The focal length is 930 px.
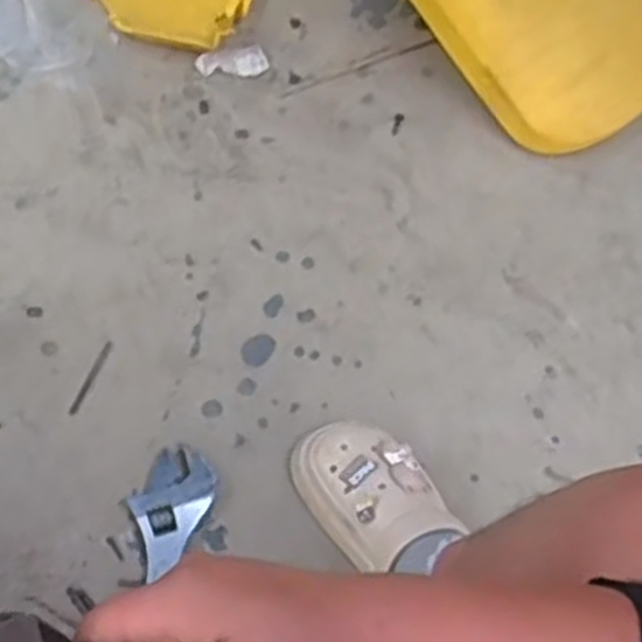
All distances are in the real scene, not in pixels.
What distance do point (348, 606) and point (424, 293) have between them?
2.530ft

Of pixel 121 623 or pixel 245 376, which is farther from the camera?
pixel 245 376

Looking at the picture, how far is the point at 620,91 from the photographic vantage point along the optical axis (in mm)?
1192

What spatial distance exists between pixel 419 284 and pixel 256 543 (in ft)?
1.158

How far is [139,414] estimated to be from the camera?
38.87 inches

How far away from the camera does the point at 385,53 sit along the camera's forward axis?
1.232m

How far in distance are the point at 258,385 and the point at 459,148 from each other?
1.278 feet

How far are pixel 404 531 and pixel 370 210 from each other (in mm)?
414

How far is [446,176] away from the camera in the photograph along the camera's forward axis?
3.799 ft

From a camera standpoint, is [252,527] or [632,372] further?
[632,372]

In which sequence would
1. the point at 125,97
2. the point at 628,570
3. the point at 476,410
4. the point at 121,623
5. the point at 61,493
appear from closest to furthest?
the point at 121,623 < the point at 628,570 < the point at 61,493 < the point at 476,410 < the point at 125,97

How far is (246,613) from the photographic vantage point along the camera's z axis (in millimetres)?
329

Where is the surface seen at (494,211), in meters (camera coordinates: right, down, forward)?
(0.195, -0.123, 1.145)

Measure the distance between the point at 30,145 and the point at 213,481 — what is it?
0.482 m

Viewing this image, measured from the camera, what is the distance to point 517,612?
1.153 ft

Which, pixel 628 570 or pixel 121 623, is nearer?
pixel 121 623

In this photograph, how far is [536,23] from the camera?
112.7 cm

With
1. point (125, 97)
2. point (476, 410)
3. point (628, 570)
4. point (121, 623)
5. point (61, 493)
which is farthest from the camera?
point (125, 97)

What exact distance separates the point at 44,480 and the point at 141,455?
105mm

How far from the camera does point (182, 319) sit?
3.412 ft

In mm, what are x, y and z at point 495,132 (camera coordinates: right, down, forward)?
(201, -221, 1188)

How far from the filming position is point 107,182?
3.633ft

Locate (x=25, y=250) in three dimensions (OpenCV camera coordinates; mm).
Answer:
(-344, -82, 1055)
